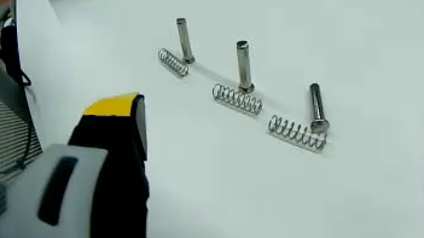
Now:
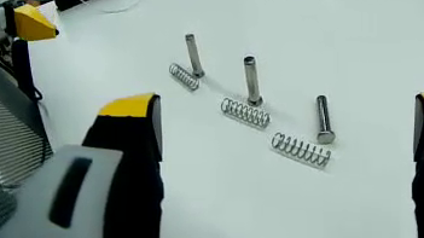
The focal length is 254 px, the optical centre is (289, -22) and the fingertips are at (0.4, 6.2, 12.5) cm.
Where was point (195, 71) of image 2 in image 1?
[185, 57]
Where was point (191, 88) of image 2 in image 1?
[180, 74]
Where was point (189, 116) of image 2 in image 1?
[178, 103]
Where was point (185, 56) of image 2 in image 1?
[175, 40]
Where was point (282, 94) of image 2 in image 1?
[274, 82]
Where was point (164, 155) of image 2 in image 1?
[149, 154]
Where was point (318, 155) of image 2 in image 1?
[316, 139]
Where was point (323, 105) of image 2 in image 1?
[316, 93]
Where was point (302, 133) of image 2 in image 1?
[297, 120]
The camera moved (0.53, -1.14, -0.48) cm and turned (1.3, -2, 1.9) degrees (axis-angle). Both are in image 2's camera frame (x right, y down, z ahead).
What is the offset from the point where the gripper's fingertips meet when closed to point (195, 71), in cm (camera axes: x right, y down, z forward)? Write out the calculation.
Match in image 1: (185, 57)
Lens distortion: too large to triangulate
Depth ≈ 29.1 cm
Right of the camera ≈ -12.0 cm
Down from the camera ≈ 11.8 cm
Offset = (right, down, depth) − fingertips = (-12.0, 11.8, 29.1) − (0.4, 6.2, 12.5) = (-12.4, 5.6, 16.6) cm
Between the fingers? no
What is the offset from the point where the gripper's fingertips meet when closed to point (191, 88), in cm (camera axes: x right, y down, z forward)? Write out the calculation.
Match in image 1: (180, 74)
Lens distortion: too large to triangulate
Depth ≈ 26.3 cm
Right of the camera ≈ -11.5 cm
Down from the camera ≈ 12.9 cm
Offset = (right, down, depth) − fingertips = (-11.5, 12.9, 26.3) − (0.4, 6.2, 12.5) = (-11.9, 6.7, 13.8) cm
Between the fingers? no
